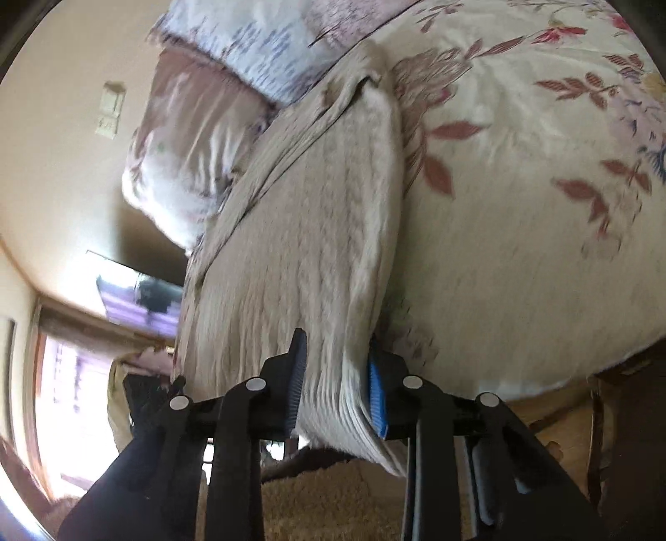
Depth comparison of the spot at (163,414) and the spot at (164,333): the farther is the spot at (164,333).
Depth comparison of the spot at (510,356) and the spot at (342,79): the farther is the spot at (342,79).
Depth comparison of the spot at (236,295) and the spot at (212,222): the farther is the spot at (212,222).
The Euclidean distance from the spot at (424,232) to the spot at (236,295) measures 213 mm.
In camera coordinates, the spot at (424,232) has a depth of 113 mm.
